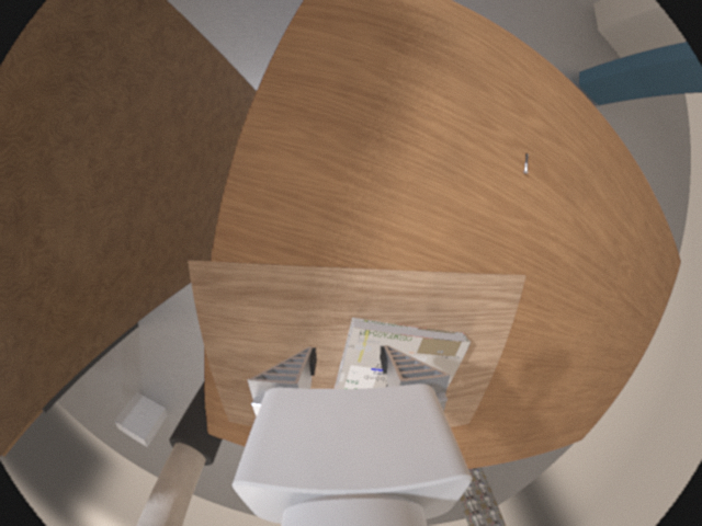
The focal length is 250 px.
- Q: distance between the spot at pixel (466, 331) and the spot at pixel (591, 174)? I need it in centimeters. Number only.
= 25.8
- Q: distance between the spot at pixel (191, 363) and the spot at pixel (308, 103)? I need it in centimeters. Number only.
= 168.8
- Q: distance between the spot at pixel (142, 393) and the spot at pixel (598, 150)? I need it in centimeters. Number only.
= 277.1
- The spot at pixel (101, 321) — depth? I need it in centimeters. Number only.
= 30.8
